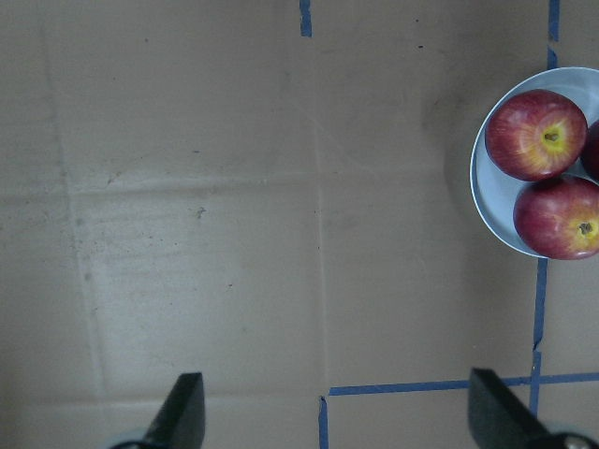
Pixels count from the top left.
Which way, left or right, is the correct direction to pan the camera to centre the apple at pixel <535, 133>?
right

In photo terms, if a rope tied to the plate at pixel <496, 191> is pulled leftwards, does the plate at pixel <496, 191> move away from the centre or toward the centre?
toward the centre

